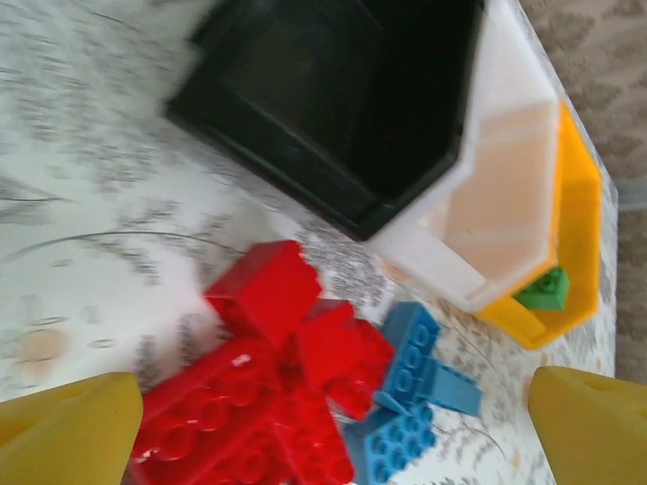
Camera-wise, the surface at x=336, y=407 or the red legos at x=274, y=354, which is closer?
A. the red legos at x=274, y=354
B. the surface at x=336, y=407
A
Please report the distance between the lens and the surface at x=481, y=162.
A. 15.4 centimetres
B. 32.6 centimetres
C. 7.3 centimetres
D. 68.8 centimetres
B
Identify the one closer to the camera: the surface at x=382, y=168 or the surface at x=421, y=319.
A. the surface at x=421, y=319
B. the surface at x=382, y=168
B
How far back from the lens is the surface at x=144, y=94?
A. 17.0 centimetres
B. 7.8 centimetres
A
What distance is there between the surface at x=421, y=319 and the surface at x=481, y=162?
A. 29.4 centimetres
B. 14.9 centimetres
B
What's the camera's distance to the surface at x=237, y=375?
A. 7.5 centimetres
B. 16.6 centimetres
B
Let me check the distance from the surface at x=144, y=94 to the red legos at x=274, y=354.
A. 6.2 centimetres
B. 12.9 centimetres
B
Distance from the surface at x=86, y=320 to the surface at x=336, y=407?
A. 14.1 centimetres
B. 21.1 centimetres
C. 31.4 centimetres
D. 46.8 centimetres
A
